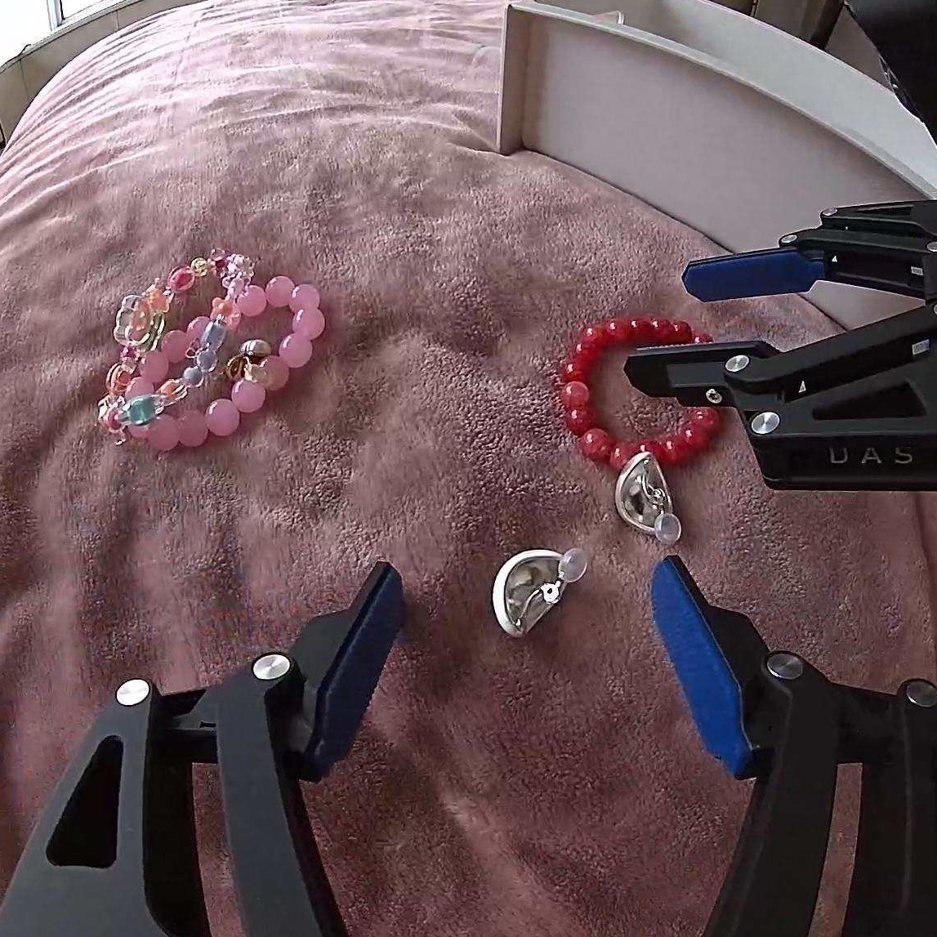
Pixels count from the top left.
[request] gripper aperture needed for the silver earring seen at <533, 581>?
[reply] 0.017 m
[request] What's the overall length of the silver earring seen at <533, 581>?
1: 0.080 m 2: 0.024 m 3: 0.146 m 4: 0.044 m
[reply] 2
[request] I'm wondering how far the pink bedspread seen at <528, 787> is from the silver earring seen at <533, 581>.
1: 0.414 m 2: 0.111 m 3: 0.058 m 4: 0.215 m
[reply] 3
